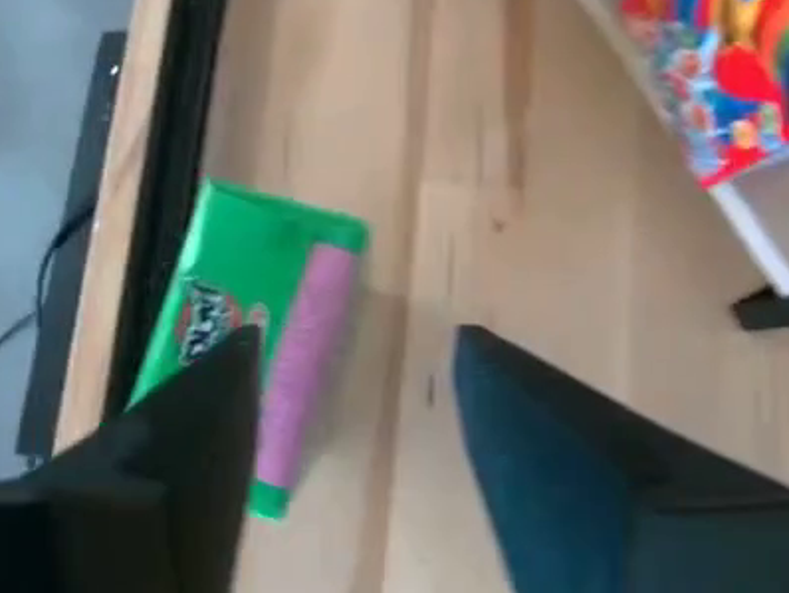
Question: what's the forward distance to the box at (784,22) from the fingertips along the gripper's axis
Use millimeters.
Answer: 83 mm

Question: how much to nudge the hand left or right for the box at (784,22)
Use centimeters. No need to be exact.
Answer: 12 cm to the right

